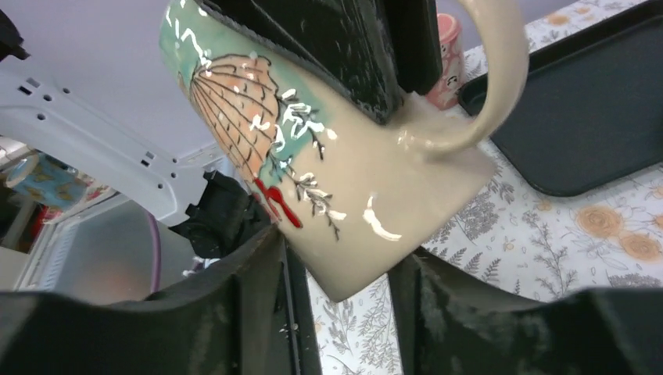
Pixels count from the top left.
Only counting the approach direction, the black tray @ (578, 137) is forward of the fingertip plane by 241 mm.
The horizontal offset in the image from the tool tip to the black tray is 308 mm to the right.
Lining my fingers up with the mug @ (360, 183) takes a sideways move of 9 mm to the right.
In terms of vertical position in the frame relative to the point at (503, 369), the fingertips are further up.
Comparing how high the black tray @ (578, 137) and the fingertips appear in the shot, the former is higher.
